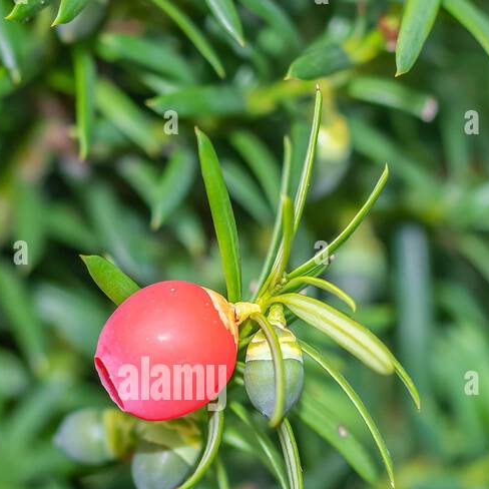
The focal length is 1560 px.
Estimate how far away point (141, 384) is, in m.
0.111
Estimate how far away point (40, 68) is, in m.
0.152
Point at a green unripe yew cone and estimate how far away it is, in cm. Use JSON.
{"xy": [269, 375], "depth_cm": 11.6}
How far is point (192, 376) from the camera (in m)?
0.112
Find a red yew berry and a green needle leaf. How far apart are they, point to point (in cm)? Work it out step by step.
Red yew berry: pixel (167, 350), depth: about 11.0 cm
Green needle leaf: pixel (220, 214), depth: about 11.8 cm
Difference across the image: about 1.1 cm
Depth difference = 11.8 - 11.0 = 0.8 cm
Total distance = sqrt(difference across the image^2 + depth difference^2) = sqrt(1.1^2 + 0.8^2) = 1.4 cm
